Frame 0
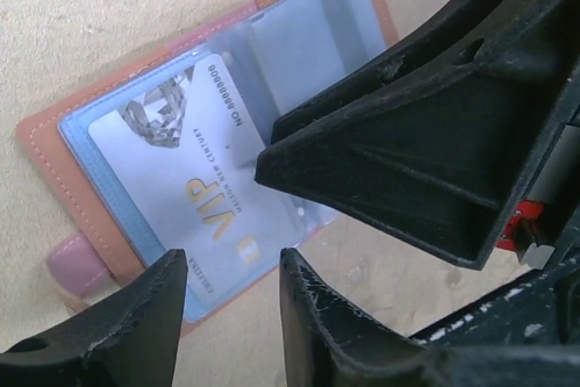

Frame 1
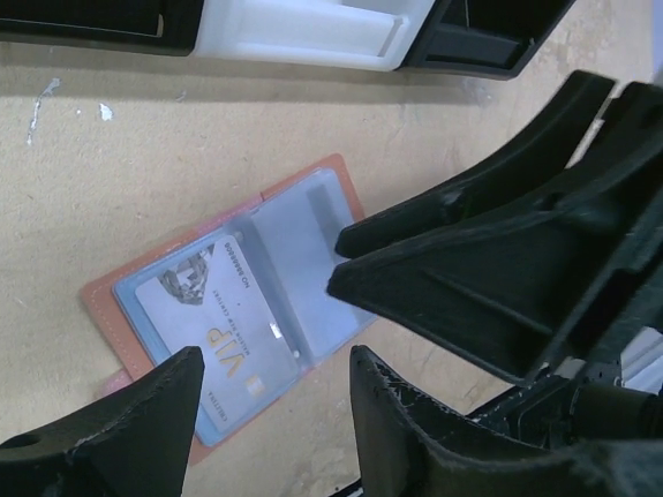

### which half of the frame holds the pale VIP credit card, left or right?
left

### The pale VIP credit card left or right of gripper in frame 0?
left

